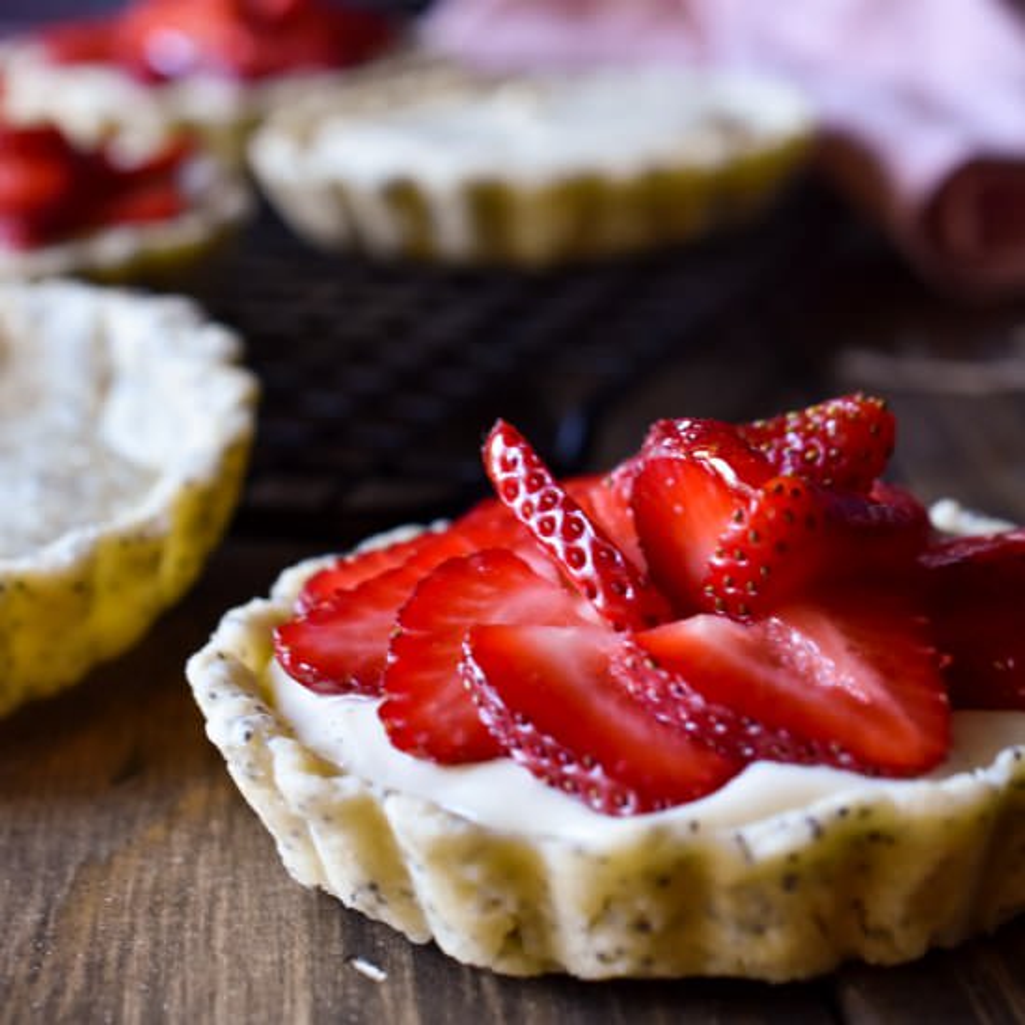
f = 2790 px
**Which of the two, the red strawberry near (824, 677) or the empty tart shell near (524, 161), is further from the camera?
[1] the empty tart shell [2] the red strawberry**
1

**Please, the length of the empty tart shell near (524, 161)?
[1] 17.9 cm [2] 9.7 cm**
2

**What would the red strawberry near (824, 677) measure tip to tip?
[1] 6.7 cm [2] 3.5 cm**
2

